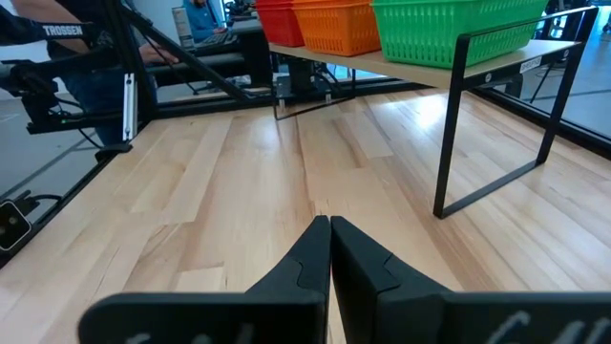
Along the camera's viewing axis, the point at [264, 194] is 0.395 m out.
The point at [381, 39] and the point at [311, 159] sit about 0.200 m from each other.
The camera is separated from the point at [566, 266] by 0.257 m.
Judging by eye, the point at [507, 111] is 0.561 m from the camera.
The estimated depth of the point at [282, 72] from the camera is 0.865 m.
